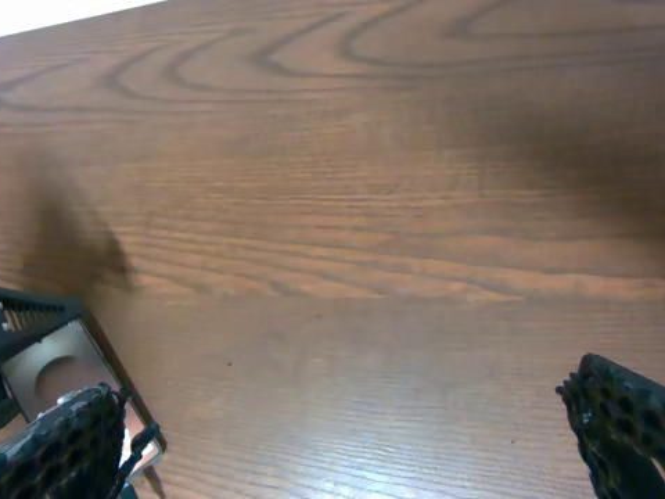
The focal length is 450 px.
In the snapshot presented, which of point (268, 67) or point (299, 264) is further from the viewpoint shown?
point (268, 67)

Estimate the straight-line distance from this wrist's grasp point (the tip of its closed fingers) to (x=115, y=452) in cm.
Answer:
4.6

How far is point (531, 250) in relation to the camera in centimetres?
34.6

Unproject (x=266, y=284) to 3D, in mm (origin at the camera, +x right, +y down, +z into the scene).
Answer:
(-59, 32, 404)

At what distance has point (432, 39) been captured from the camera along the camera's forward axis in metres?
0.415

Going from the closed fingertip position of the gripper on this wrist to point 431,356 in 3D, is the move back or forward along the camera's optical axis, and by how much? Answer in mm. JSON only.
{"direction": "forward", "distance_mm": 253}

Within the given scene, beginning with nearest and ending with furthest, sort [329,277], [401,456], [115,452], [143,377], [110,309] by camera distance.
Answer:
[115,452] < [401,456] < [329,277] < [143,377] < [110,309]

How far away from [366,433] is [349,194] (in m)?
0.199

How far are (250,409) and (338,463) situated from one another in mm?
87

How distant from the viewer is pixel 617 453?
0.229 ft

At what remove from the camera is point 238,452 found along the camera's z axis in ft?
1.230

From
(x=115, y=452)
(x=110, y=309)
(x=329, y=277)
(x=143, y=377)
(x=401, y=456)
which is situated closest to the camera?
(x=115, y=452)

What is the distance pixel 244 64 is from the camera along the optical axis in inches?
18.61

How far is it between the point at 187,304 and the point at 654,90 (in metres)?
0.431

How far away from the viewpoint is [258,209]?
426 millimetres

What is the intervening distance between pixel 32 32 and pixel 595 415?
0.753 meters

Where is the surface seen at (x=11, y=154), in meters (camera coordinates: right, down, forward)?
(-0.397, -0.117, 0.548)

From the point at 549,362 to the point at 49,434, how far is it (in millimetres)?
326

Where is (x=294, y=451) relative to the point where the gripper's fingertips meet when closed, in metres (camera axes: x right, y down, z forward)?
(-0.030, 0.128, 0.267)

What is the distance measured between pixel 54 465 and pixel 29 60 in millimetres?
677

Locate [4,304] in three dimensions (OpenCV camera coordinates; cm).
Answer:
(-25.9, 4.3, 35.0)

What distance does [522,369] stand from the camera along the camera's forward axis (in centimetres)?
32.8

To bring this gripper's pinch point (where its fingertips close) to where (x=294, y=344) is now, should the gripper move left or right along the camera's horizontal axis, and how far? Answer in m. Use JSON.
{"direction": "left", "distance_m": 0.032}

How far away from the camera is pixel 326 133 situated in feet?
1.391

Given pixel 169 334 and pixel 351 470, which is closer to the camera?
pixel 351 470

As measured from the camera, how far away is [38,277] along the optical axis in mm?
486
